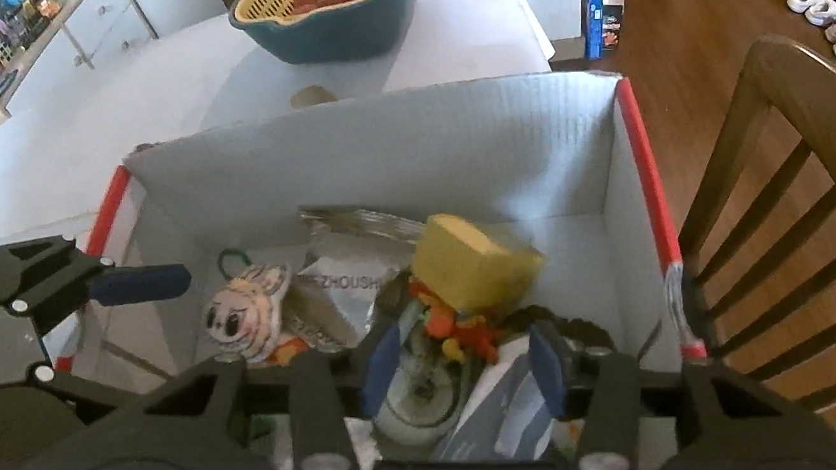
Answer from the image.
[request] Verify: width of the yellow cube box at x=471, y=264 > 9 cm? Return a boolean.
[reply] False
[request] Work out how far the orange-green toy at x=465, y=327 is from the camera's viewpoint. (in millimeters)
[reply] 201 mm
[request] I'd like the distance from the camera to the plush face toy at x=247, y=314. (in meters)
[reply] 0.194 m
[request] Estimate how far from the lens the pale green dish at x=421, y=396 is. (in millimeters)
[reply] 201 mm
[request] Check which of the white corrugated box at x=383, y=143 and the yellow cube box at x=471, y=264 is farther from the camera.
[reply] The white corrugated box
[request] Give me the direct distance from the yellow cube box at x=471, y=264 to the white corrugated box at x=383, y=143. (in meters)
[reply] 0.074 m
